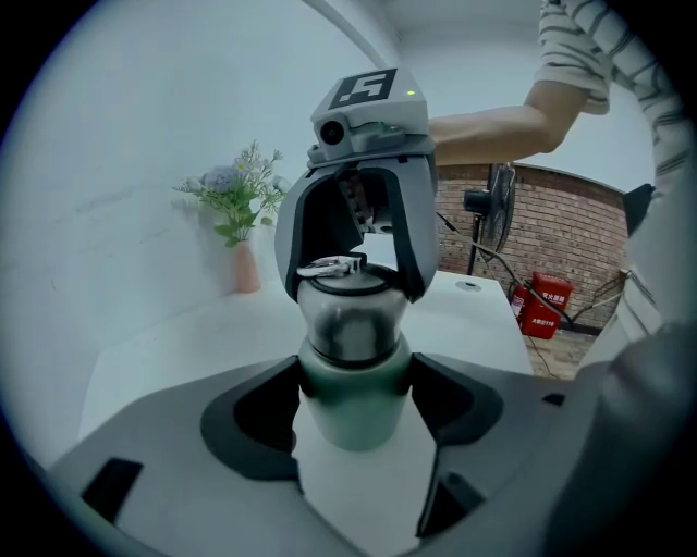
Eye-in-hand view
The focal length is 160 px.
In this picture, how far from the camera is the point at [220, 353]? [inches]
7.8 inches
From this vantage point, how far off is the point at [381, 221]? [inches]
6.4 inches
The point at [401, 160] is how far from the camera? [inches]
3.9 inches
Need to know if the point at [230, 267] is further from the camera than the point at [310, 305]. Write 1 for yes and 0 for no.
1
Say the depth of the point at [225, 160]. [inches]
11.7 inches
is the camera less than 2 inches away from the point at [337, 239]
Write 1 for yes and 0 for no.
0
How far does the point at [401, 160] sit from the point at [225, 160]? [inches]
17.7 inches
